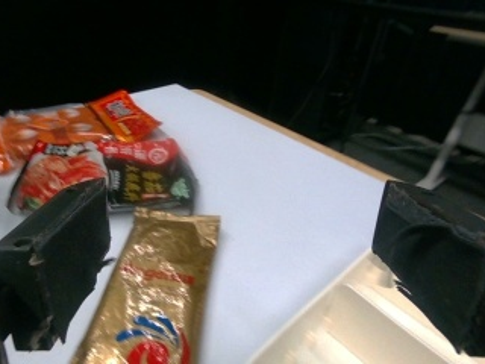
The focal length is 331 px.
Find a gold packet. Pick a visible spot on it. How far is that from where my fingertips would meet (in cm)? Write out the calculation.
Where the fingertips would meet: pixel (234, 200), depth ≈ 11.2 cm
Gold packet: pixel (152, 302), depth ≈ 26.9 cm
Forward = object depth − fingertip depth = 26.9 − 11.2 = 15.7 cm
Right of the fingertips ≈ -5.5 cm
Down from the fingertips ≈ 9.2 cm
Distance = √(forward² + right² + down²) = √(15.7² + (-5.5)² + 9.2²) = 19.0 cm
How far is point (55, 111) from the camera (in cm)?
57.4
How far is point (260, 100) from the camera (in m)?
1.68
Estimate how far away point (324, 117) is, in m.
1.77
